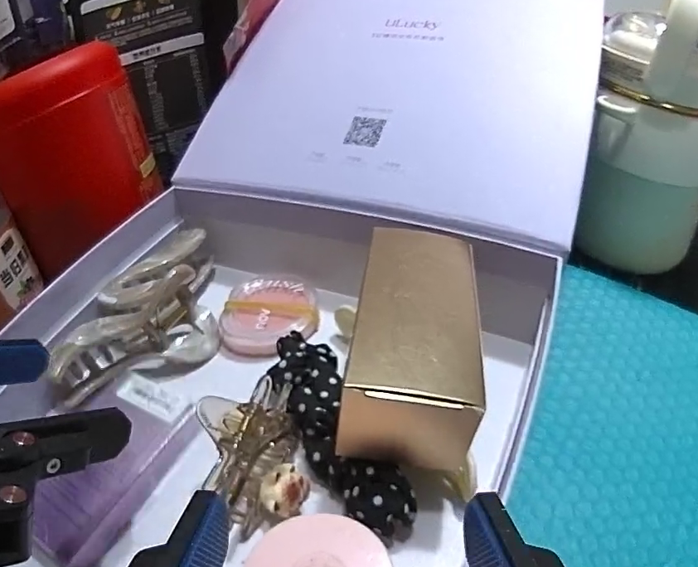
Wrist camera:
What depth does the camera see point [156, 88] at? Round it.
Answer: 0.33 meters
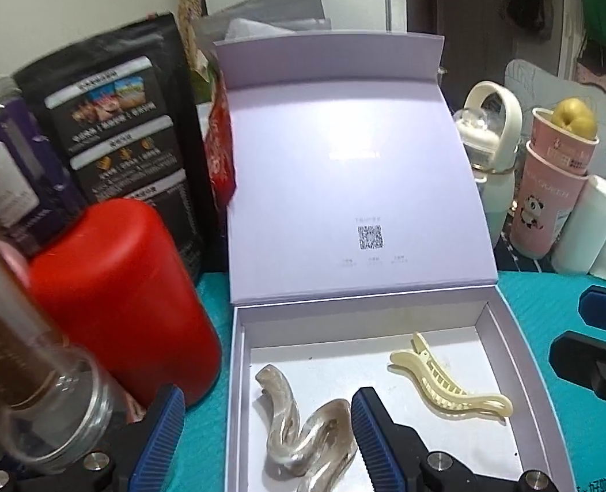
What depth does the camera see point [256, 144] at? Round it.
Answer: 0.31 meters
